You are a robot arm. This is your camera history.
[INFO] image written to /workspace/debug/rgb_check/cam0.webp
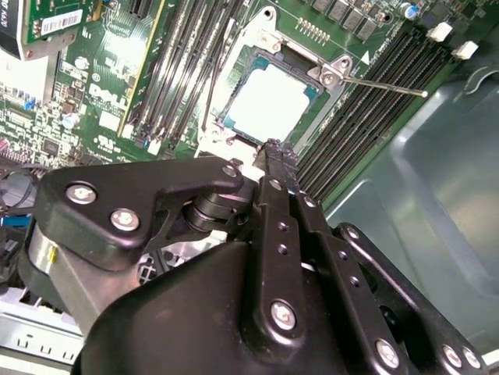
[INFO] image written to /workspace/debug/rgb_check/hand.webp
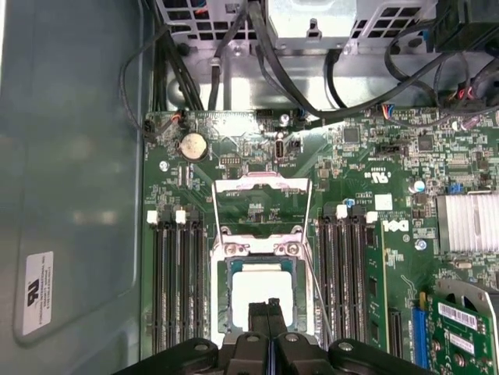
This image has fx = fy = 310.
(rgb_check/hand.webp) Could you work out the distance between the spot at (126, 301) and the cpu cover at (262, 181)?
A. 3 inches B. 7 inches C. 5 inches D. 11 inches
C.
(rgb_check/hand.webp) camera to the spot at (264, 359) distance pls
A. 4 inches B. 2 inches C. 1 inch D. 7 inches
A.
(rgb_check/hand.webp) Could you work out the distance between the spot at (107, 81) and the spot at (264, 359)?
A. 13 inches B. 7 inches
B.
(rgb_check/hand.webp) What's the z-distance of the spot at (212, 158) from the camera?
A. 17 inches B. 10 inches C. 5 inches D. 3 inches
B.
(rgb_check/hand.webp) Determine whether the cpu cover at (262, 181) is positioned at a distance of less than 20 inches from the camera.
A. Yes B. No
A.
